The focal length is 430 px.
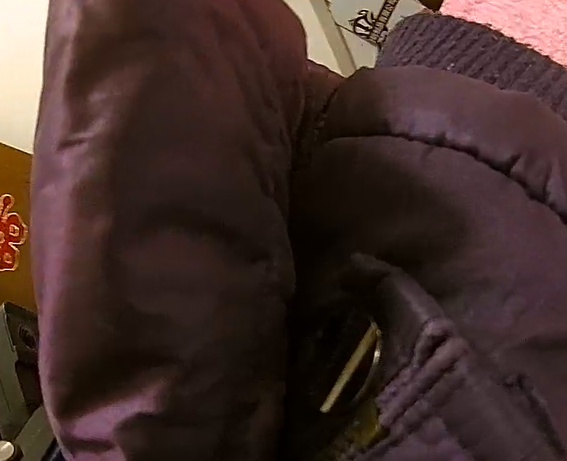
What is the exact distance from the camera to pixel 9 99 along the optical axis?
1442 millimetres

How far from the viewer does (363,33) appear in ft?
5.36

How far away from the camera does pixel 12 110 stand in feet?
4.75

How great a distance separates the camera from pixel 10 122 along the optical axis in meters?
1.45
